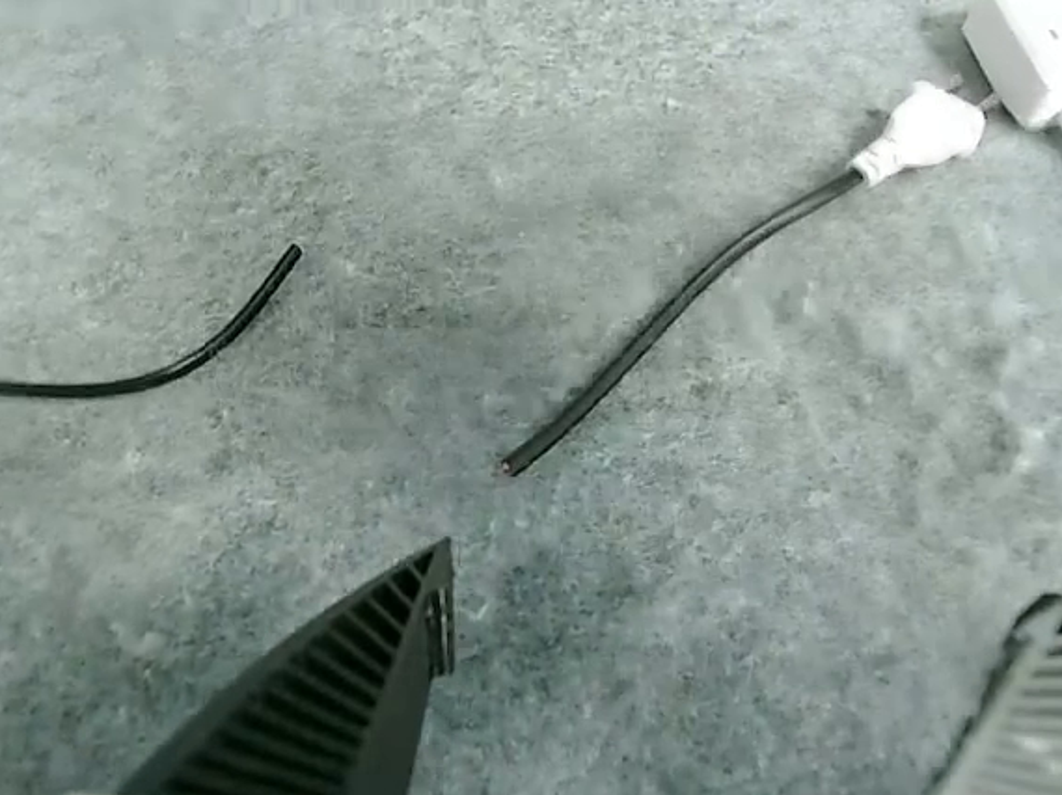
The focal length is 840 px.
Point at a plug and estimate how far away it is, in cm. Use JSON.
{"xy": [936, 129], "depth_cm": 23.5}
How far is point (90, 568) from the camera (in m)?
0.21
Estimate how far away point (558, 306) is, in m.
0.23
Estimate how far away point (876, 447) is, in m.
0.20
